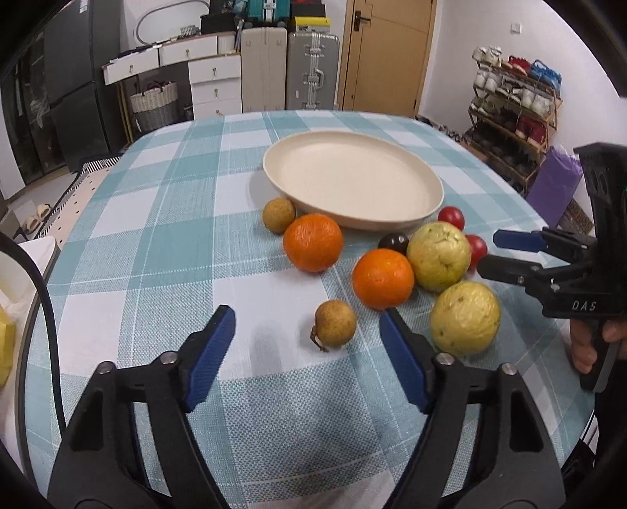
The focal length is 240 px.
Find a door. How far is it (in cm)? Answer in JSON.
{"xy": [388, 55], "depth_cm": 173.5}
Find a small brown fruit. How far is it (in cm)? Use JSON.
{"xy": [335, 323], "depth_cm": 13.6}
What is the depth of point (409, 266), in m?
0.16
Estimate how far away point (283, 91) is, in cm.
149.3
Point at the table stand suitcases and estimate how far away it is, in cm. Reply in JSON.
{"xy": [311, 71], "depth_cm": 138.7}
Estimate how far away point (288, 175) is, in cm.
28.5
